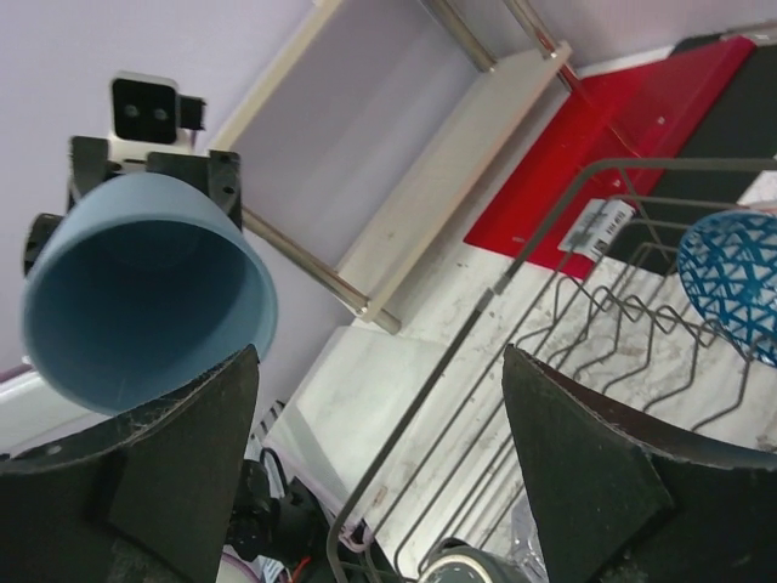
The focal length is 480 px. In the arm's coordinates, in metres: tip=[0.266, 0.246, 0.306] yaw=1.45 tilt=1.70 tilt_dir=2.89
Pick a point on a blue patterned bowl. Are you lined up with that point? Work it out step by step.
Blue patterned bowl: at (735, 273)
Spot straight below the gripper: below the picture
Gap right in the picture ≈ 0.119 m
Gap up in the picture ≈ 0.158 m
Picture right, in the arm's axes = (cos(yaw), sin(yaw)) = (cos(1.45), sin(1.45)) = (0.121, 0.993)
Picture up, in the arm's axes = (-sin(yaw), cos(yaw)) = (-0.993, 0.121)
Move = gap right · picture right + gap up · picture up = 0.119 · (0.121, 0.993) + 0.158 · (-0.993, 0.121) = (-0.142, 0.137) m
Goal = tip + move = (0.266, 0.246) + (-0.142, 0.137) = (0.124, 0.383) m
Length of the move = √((-0.142)² + 0.137²) = 0.197 m
Lined up (within 0.02 m)? 0.197 ≥ 0.02, so no
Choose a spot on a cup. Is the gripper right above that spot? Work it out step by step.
Cup: at (140, 293)
Spot straight below the gripper: below the picture
Gap right in the picture ≈ -0.108 m
Gap up in the picture ≈ 0.075 m
Picture right, in the arm's axes = (cos(yaw), sin(yaw)) = (cos(1.45), sin(1.45)) = (0.121, 0.993)
Picture up, in the arm's axes = (-sin(yaw), cos(yaw)) = (-0.993, 0.121)
Move = gap right · picture right + gap up · picture up = -0.108 · (0.121, 0.993) + 0.075 · (-0.993, 0.121) = (-0.088, -0.098) m
Goal = tip + move = (0.266, 0.246) + (-0.088, -0.098) = (0.178, 0.148) m
Length of the move = √((-0.088)² + (-0.098)²) = 0.132 m
Lined up (within 0.02 m)? 0.132 ≥ 0.02, so no
